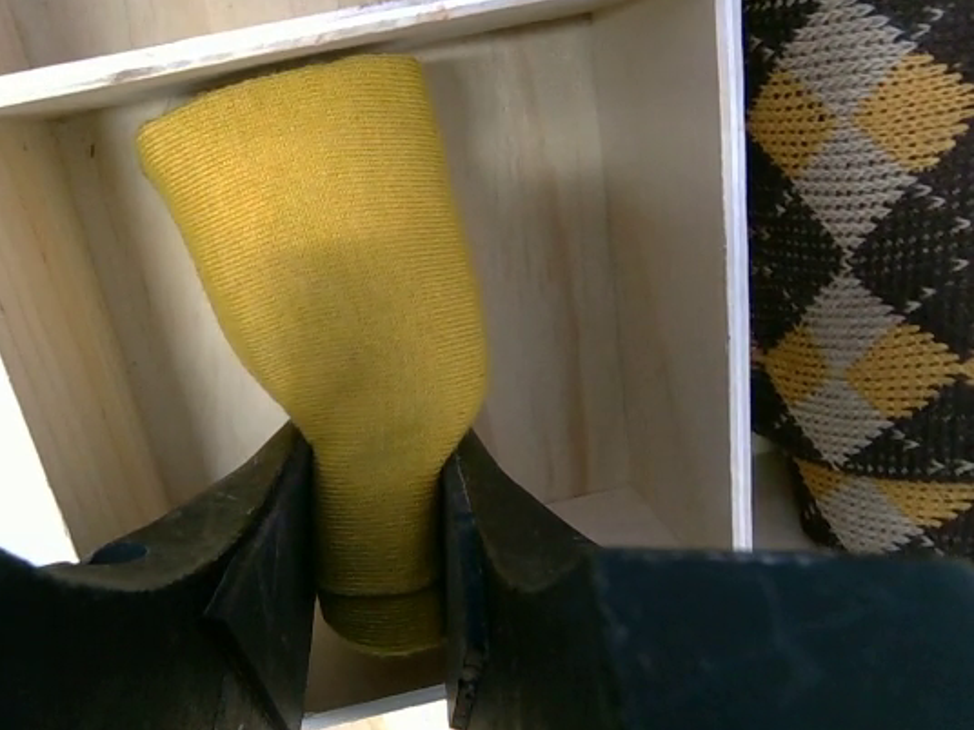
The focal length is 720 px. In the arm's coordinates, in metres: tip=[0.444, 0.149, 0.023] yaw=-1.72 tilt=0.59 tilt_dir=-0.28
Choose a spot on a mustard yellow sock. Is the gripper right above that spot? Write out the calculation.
Mustard yellow sock: at (302, 180)
Going straight down, the gripper lands at: (381, 424)
Gap right in the picture ≈ -0.012 m
Gap up in the picture ≈ 0.052 m
Picture right, in the arm's axes = (cos(yaw), sin(yaw)) = (cos(-1.72), sin(-1.72)) = (-0.149, -0.989)
Picture up, in the arm's axes = (-sin(yaw), cos(yaw)) = (0.989, -0.149)
Move = gap right × picture right + gap up × picture up = -0.012 × (-0.149, -0.989) + 0.052 × (0.989, -0.149) = (0.053, 0.004) m
New position = tip + move = (0.444, 0.149) + (0.053, 0.004) = (0.497, 0.153) m
Length of the move = √(0.053² + 0.004²) = 0.053 m
Lined up (within 0.02 m)? 0.053 ≥ 0.02, so no
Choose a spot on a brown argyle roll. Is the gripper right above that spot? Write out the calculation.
Brown argyle roll: at (858, 62)
Going straight down, the gripper lands at: (381, 424)
Gap right in the picture ≈ 0.067 m
Gap up in the picture ≈ 0.069 m
Picture right, in the arm's axes = (cos(yaw), sin(yaw)) = (cos(-1.72), sin(-1.72)) = (-0.149, -0.989)
Picture up, in the arm's axes = (-sin(yaw), cos(yaw)) = (0.989, -0.149)
Move = gap right × picture right + gap up × picture up = 0.067 × (-0.149, -0.989) + 0.069 × (0.989, -0.149) = (0.058, -0.077) m
New position = tip + move = (0.444, 0.149) + (0.058, -0.077) = (0.502, 0.072) m
Length of the move = √(0.058² + (-0.077)²) = 0.096 m
Lined up (within 0.02 m)? 0.096 ≥ 0.02, so no
